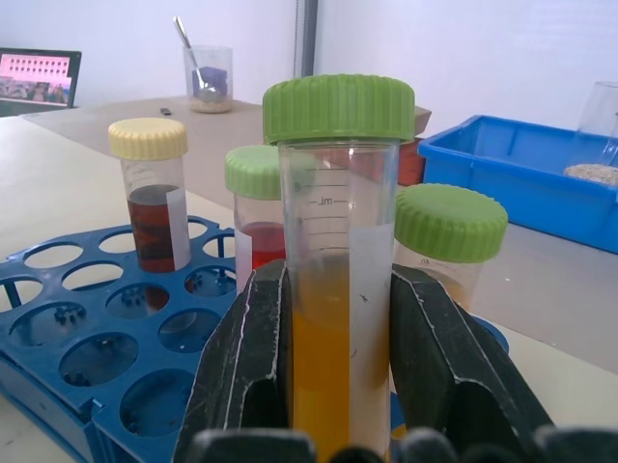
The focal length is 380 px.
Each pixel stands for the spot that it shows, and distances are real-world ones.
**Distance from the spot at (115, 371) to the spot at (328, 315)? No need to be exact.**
12 cm

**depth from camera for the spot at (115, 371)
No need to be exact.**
15 cm

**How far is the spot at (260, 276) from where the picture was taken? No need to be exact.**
8 cm

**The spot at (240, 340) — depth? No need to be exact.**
6 cm

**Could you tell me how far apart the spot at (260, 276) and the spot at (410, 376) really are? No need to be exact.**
4 cm

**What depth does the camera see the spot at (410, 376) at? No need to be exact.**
7 cm

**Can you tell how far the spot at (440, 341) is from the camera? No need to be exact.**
6 cm

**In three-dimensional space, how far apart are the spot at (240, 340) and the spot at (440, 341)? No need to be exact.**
3 cm

